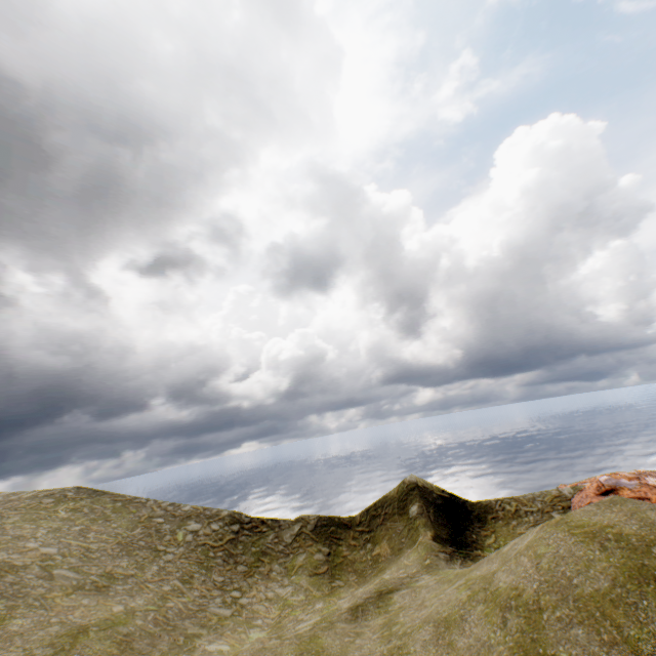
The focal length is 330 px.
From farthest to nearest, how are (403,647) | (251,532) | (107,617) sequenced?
(251,532), (107,617), (403,647)

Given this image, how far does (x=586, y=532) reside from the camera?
9.38 meters

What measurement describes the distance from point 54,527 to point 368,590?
21.7m

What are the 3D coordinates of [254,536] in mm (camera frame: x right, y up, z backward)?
(-6033, -17170, -27000)

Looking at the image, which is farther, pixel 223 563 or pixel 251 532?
pixel 251 532

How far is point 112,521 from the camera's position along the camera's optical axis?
25.8 m

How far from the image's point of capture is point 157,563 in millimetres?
21594

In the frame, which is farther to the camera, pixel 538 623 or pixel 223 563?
pixel 223 563

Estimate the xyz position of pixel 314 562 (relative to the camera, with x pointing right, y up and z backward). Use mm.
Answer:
(-1034, -17495, -24500)

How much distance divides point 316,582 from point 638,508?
20.3m

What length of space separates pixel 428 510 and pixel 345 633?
15213 millimetres

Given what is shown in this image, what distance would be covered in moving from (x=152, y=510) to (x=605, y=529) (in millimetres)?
31230

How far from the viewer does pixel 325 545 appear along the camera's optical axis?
85.2 ft

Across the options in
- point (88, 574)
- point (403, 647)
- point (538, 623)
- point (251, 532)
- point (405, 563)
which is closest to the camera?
point (538, 623)

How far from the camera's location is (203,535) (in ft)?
85.3

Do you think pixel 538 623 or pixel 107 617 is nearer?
pixel 538 623

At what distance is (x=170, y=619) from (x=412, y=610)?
12287mm

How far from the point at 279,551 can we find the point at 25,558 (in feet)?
51.6

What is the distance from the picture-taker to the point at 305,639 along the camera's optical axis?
12281 mm

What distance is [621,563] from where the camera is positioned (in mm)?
8055

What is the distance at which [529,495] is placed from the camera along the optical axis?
92.5ft

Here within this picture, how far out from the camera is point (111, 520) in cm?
2589

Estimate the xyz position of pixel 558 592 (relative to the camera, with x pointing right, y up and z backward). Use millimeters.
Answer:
(5766, -6639, -8219)
